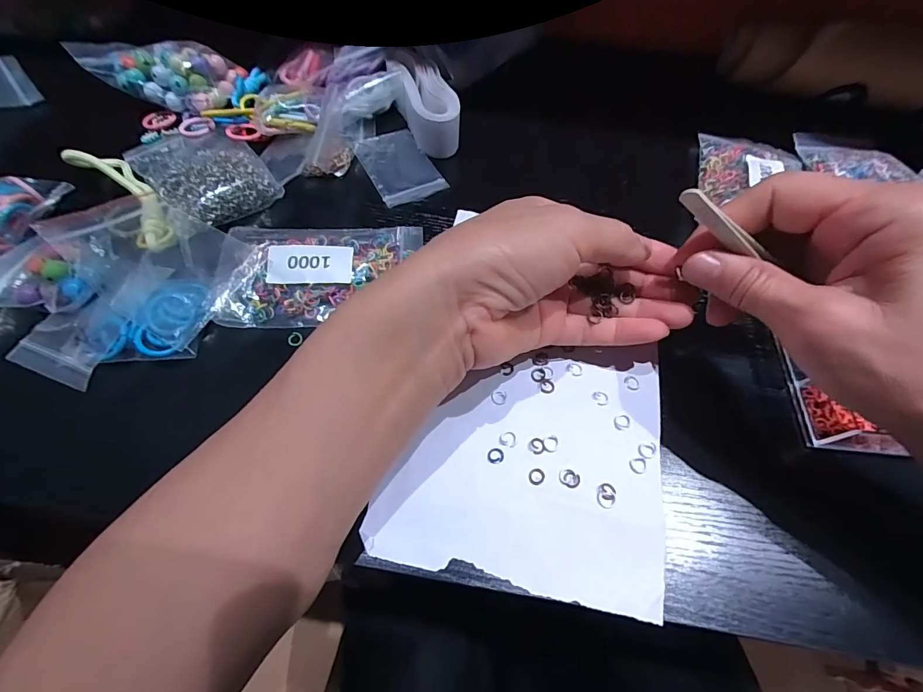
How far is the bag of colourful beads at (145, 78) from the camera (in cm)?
32.5
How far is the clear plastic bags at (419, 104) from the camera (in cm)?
31.8
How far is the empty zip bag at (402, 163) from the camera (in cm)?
30.7
